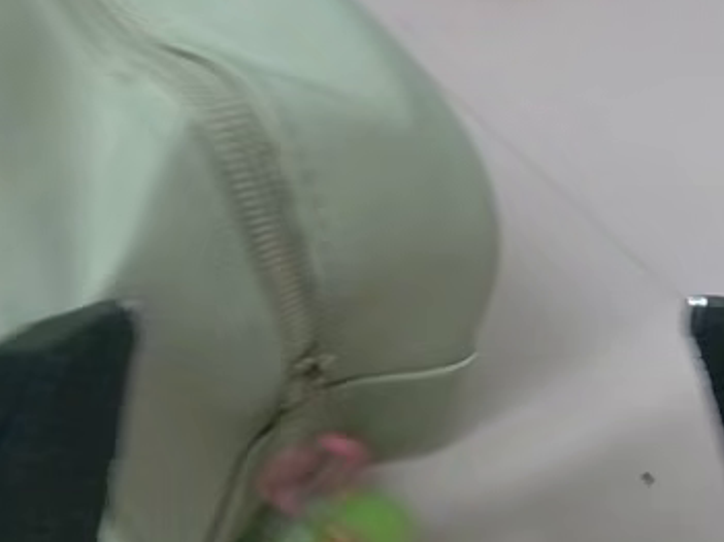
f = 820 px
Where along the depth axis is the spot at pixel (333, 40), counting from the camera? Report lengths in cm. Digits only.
13.8
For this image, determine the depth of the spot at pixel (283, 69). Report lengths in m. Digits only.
0.127
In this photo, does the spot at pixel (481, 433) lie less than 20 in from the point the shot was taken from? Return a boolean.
True
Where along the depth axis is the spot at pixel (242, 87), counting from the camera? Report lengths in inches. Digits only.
4.7
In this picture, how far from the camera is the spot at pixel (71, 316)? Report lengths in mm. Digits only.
94
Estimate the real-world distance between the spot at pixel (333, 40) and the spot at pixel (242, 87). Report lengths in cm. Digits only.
2.6
